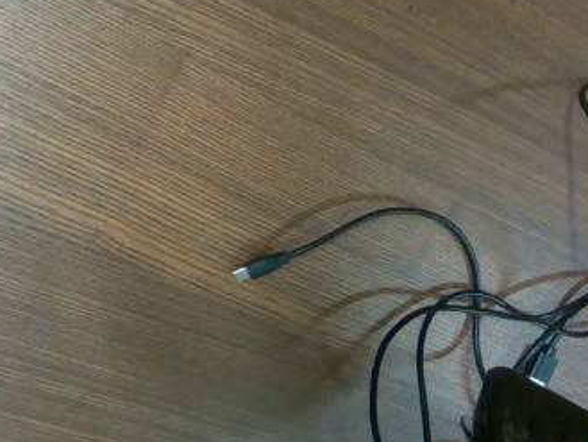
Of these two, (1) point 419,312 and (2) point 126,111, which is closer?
(2) point 126,111

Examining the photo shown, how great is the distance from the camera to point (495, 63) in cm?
32.3

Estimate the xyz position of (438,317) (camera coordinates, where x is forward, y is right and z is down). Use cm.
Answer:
(34.3, 7.9, 5.3)

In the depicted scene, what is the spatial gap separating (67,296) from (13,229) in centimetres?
4.1

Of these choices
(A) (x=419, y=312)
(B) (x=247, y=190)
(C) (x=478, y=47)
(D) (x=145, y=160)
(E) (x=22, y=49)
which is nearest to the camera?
(E) (x=22, y=49)

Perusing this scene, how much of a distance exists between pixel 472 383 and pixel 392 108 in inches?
6.67

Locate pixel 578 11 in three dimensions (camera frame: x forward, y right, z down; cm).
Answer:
(33.4, 15.4, -11.5)

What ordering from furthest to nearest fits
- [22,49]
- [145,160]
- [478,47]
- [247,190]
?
[478,47] → [247,190] → [145,160] → [22,49]

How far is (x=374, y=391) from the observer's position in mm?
337

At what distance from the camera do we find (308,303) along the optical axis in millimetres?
313

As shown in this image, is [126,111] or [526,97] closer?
[126,111]

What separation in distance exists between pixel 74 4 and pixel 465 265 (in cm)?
24.7

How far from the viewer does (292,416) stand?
324 mm

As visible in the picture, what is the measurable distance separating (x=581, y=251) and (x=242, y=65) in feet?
0.76

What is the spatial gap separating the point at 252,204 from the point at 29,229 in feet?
0.35

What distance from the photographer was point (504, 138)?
0.33 meters

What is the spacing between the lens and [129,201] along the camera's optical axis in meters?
0.27

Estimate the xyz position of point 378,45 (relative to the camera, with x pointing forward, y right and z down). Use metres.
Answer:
(0.297, 0.041, -0.089)

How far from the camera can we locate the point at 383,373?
0.34 m

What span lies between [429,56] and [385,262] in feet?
0.36

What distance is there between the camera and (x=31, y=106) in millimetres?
245

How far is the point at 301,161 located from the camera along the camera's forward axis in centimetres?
29.5

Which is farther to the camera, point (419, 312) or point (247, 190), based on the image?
point (419, 312)
